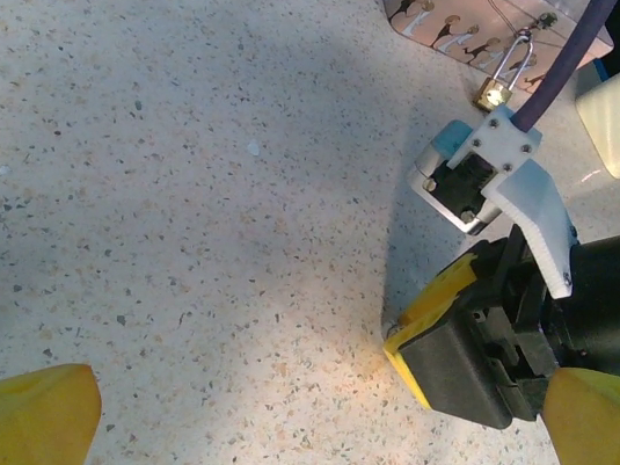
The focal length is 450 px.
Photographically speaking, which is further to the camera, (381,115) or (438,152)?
(381,115)

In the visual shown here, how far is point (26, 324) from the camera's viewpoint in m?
0.165

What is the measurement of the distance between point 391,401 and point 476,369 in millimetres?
67

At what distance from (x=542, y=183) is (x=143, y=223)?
170 mm

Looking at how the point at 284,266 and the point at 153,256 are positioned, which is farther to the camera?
the point at 284,266

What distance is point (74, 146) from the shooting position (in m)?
0.197

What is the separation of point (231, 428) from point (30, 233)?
0.114 m

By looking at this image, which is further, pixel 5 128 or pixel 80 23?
pixel 80 23

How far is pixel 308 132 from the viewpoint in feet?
0.927

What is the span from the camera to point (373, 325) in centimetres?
25.7

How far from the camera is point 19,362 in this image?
0.160 m

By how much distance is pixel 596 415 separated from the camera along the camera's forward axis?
3.05 inches

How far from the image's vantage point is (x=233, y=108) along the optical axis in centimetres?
25.5

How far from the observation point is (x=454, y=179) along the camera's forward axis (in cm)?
17.8

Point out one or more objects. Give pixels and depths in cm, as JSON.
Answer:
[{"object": "padlock", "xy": [490, 92], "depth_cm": 40.9}]

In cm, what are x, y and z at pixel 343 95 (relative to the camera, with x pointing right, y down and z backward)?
(2.4, -9.6, -31.5)

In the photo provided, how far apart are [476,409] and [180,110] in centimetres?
20.5

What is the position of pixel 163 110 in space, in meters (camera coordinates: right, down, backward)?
(-0.074, -0.062, -0.229)
